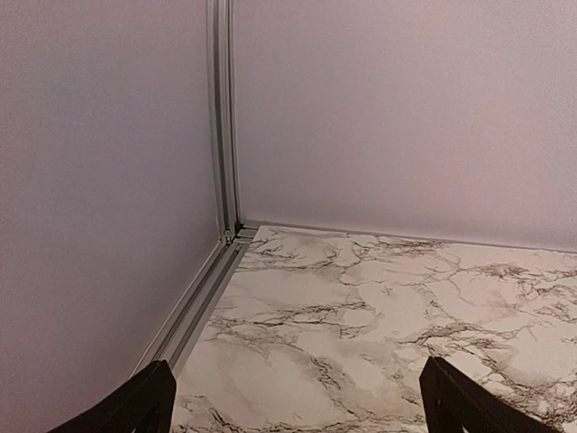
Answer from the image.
1. Say how much deeper the point at (166,53) sits than the point at (43,322). (in cm) No need to be exact.
13 centimetres
2. Tell me the distance from the viewpoint to the point at (321,244). (in cm) No need to be exact.
45 centimetres
3. Depth-wise, how much farther is the point at (206,32) than the point at (69,355) (cm)? No need to be exact.
19 centimetres
4. In this photo, does the point at (176,349) lie less than 10 centimetres from the point the shot was taken from?
No
5. What is the true 3D distance from the point at (505,217) to the point at (69,355) (cm)? No need to be exact.
62 centimetres
6. Say the depth of the point at (505,217). (in cm) No need to be exact.
44 centimetres
